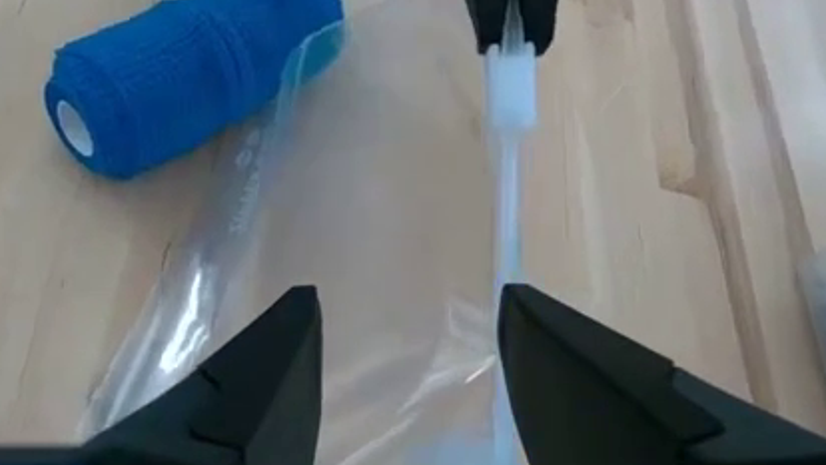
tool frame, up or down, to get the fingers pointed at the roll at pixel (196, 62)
Up.

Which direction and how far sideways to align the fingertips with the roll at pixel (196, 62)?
2.3 in to the left.

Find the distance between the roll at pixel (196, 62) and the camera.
About 7.8 in.

